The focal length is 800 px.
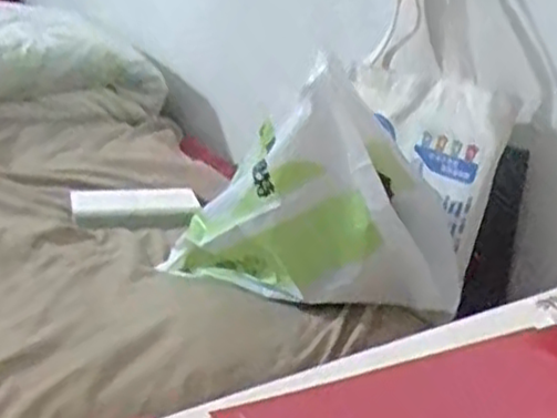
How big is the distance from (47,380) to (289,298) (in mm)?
273

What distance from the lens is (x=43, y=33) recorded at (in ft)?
4.423

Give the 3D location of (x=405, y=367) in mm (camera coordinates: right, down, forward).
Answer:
(81, 101, 511)

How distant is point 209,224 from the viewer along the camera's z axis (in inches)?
35.73

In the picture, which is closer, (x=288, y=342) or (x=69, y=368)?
(x=69, y=368)

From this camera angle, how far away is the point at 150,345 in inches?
29.86

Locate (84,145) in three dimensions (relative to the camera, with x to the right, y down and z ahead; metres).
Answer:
(-0.312, -0.102, 1.312)

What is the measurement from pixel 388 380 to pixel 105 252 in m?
0.573

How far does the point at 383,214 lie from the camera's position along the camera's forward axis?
79.5cm

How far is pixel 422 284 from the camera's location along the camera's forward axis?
85.4 cm

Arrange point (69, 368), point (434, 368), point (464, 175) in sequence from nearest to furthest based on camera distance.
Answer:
point (434, 368) → point (69, 368) → point (464, 175)

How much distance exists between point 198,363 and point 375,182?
23.9cm

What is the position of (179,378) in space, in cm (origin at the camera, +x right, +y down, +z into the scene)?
(-8.9, 15.2, 72.8)

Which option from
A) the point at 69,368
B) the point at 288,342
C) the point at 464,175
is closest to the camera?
the point at 69,368

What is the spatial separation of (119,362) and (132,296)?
125 millimetres

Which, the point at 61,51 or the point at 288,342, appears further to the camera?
the point at 61,51

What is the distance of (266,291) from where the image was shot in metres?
0.883

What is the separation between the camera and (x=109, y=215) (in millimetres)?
1056

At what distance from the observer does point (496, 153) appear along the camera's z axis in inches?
34.44

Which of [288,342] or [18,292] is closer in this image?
[288,342]

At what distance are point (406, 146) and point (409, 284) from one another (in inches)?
6.88

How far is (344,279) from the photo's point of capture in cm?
82.8

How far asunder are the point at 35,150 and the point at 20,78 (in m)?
0.120
